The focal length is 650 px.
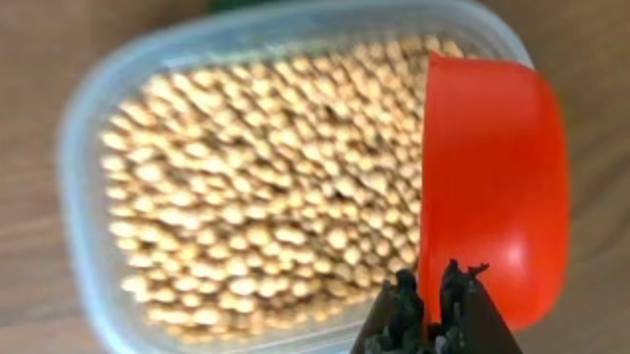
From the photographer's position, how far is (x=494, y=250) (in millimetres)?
123

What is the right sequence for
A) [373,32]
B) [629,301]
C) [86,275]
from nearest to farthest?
[86,275], [373,32], [629,301]

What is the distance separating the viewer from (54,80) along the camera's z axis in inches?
10.97

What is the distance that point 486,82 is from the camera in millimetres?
136

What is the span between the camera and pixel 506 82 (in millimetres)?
136

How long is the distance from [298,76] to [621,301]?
0.191 meters

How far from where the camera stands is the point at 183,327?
22.6 centimetres

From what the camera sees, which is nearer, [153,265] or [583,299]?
[153,265]

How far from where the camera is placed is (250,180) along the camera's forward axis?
231 millimetres

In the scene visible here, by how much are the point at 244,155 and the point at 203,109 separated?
21 mm

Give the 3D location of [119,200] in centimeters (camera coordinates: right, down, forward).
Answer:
(-6.1, 0.7, 22.0)

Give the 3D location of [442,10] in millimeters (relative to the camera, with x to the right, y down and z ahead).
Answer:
(45, -59, 220)

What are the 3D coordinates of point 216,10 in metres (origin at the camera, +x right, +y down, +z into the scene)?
(-0.041, -0.072, 0.282)

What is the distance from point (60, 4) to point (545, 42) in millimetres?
215

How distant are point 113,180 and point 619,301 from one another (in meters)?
0.232

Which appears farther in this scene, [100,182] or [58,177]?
[58,177]

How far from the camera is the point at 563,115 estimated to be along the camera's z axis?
11.55 inches

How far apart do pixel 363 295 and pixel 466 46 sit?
0.328 ft

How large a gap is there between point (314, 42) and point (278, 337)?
102 millimetres

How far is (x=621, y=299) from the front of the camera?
299mm

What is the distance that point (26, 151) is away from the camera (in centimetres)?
27.9

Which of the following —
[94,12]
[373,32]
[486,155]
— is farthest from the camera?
[94,12]
